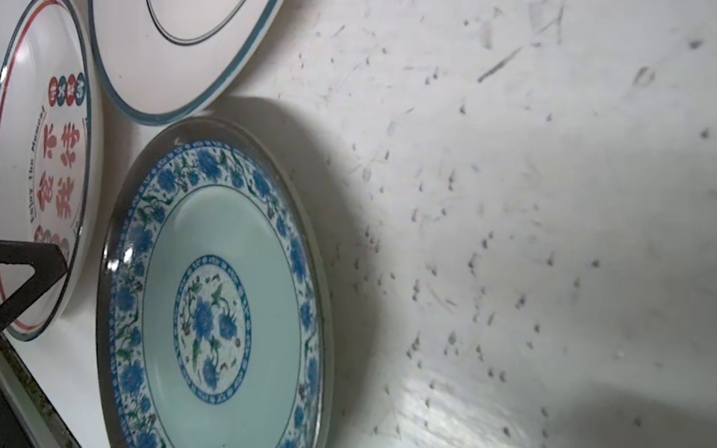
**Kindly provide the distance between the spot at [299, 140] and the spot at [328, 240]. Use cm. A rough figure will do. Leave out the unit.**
4

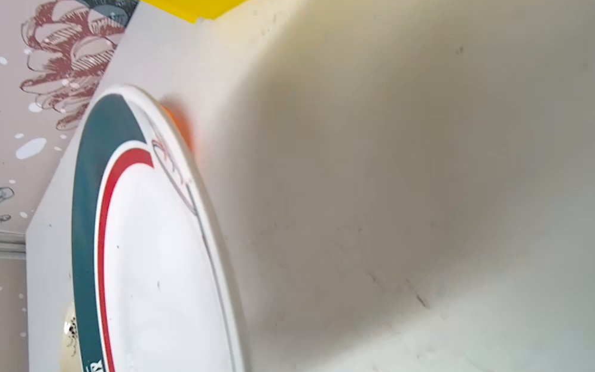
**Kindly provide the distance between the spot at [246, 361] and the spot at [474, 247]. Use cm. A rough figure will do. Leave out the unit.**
16

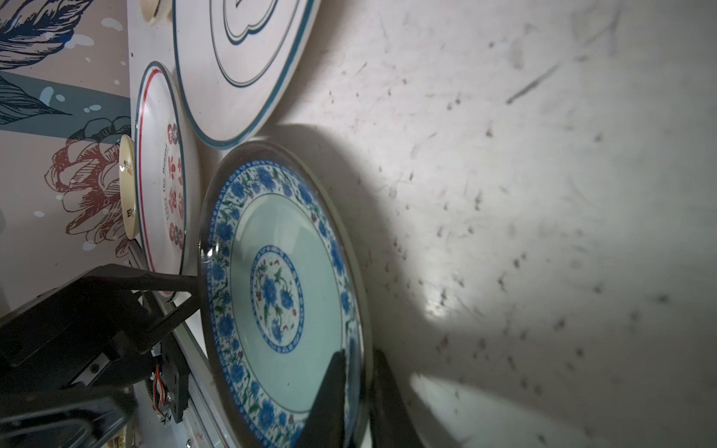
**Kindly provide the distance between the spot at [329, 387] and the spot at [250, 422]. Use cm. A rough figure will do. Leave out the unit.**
10

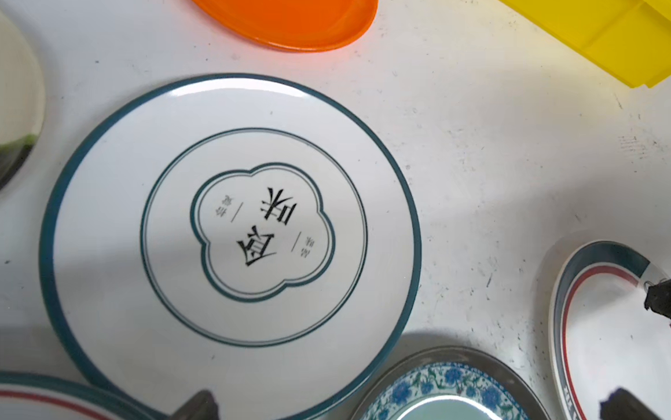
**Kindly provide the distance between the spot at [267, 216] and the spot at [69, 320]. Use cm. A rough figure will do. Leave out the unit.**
9

